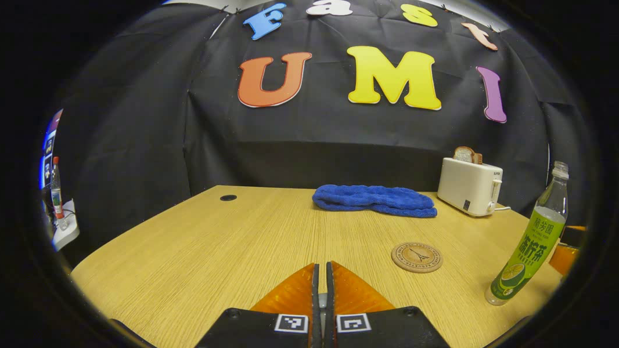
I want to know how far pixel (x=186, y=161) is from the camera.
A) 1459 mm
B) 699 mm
B
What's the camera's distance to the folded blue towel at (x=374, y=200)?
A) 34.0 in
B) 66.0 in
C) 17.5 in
C
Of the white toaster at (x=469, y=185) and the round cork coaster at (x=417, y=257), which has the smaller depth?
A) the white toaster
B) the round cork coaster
B
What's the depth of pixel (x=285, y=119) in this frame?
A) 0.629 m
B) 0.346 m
A
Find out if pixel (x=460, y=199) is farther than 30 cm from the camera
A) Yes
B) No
A
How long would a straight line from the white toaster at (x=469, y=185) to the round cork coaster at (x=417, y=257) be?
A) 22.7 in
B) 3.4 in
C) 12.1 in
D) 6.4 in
C
